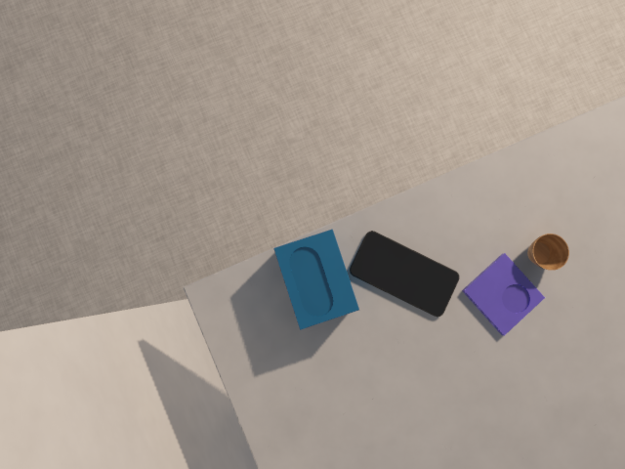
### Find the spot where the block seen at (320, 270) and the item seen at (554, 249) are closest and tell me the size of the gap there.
24.4cm

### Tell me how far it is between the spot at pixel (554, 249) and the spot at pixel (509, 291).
8.5cm

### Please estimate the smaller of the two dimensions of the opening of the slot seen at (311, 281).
3.9cm

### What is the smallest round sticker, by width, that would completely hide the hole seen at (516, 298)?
3.9cm

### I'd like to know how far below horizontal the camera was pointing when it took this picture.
85°

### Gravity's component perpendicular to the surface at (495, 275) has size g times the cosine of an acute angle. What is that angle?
0°

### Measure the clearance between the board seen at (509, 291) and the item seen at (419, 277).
1.1cm

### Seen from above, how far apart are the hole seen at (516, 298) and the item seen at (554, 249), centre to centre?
7.3cm

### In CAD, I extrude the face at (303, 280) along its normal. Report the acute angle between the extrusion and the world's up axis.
0°

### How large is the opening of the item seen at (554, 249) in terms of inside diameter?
4.7cm

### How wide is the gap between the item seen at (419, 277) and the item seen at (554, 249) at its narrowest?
9.7cm

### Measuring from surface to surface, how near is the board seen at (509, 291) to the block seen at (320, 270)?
15.1cm

